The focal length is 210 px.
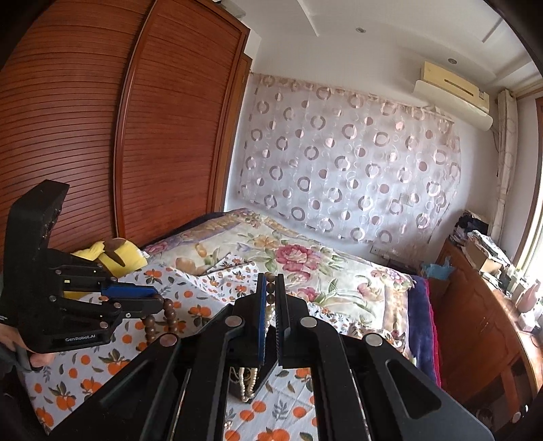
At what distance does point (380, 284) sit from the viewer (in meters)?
1.067

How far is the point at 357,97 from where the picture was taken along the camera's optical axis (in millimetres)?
1586

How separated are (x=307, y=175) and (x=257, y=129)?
0.754 meters

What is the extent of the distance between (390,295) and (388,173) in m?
1.226

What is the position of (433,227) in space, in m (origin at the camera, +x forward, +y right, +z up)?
(1.594, 1.605, 0.016)

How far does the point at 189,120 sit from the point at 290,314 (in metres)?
1.178

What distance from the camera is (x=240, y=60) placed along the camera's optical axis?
1053 mm

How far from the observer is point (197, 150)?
1.130 meters

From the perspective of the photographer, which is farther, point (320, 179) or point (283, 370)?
point (320, 179)

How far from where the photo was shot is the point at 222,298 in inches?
30.35

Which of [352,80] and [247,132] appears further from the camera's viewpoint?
[247,132]

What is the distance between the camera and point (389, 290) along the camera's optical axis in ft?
3.369

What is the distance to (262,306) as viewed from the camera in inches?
3.58

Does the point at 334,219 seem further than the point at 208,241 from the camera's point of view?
Yes

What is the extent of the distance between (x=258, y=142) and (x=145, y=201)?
1.553m

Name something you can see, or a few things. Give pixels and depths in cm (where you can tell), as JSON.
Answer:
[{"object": "box", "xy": [261, 378], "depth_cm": 25.2}, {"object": "dark bracelet", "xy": [170, 315]}, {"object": "pale bead necklace", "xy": [270, 299]}, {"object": "cloth", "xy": [112, 366]}]

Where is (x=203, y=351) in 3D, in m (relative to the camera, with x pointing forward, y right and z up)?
(0.060, -0.023, -0.042)

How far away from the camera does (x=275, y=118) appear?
1.988 meters
